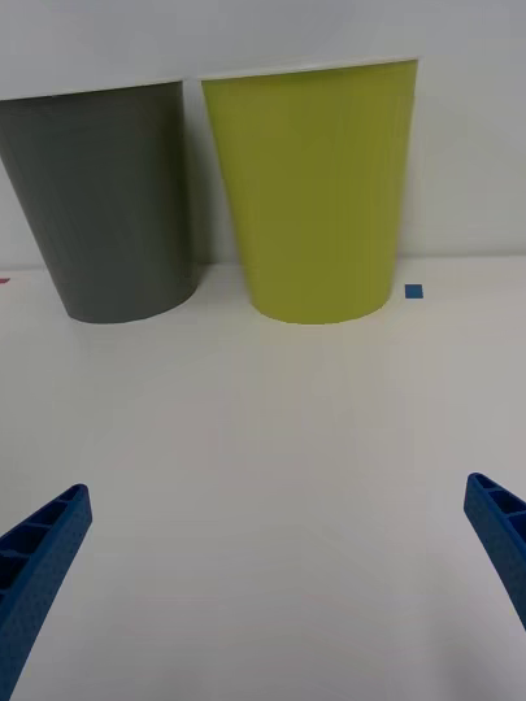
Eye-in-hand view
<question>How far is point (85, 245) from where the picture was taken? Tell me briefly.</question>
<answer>Roughly 506 mm.</answer>
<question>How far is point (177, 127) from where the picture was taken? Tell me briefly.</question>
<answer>Roughly 507 mm.</answer>
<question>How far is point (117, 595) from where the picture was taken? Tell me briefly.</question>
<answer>Roughly 266 mm.</answer>
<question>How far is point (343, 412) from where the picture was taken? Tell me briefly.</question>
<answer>Roughly 382 mm.</answer>
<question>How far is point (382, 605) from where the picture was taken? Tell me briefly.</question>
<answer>Roughly 245 mm.</answer>
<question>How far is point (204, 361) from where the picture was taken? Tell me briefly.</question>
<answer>Roughly 470 mm.</answer>
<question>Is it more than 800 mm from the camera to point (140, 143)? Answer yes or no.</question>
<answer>no</answer>
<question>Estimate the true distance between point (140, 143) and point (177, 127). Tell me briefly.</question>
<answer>About 58 mm apart.</answer>
